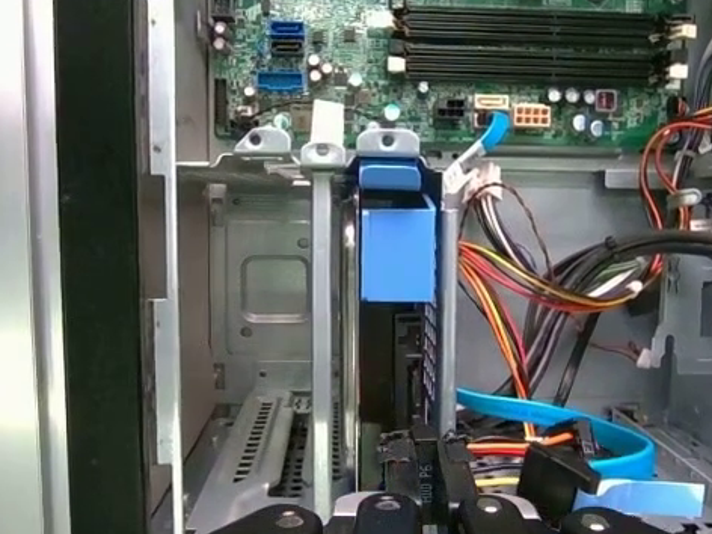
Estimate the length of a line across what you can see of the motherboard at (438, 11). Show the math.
Physical size ≈ 24.2 cm
Edge pixels: (212, 10), (685, 14)
Apparent size = √((685 − 212)² + (14 − 10)²) = 473 px
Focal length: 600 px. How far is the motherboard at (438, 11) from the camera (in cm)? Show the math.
Depth = focal length × physical size / apparent size = 600 × 24.2 / 473 = 30.7 cm
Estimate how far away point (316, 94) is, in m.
0.299
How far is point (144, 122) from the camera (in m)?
0.149
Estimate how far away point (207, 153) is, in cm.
29.3
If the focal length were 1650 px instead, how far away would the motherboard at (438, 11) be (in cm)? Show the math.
Depth = focal length × physical size / apparent size = 1650 × 24.2 / 473 = 84.4 cm
